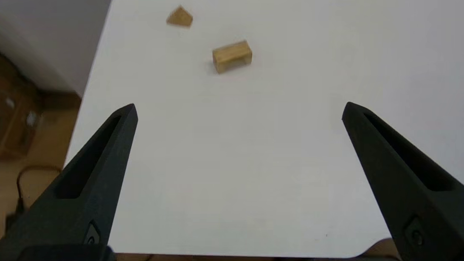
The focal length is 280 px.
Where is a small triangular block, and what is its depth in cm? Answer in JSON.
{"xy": [179, 16], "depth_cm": 51.5}
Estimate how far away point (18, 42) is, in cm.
94.4
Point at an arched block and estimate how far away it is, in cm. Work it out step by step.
Location: (232, 55)
Opposite edges: (213, 63), (251, 50)
Span in pixels = sqrt((251 - 213)**2 + (63 - 50)**2) = 40 px
Physical span ~ 6.5 cm
Depth = focal length * physical span / span in pixels = 280 * 6.5 / 40 = 45.5 cm
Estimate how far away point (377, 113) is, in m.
0.425
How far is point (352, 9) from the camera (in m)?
0.525
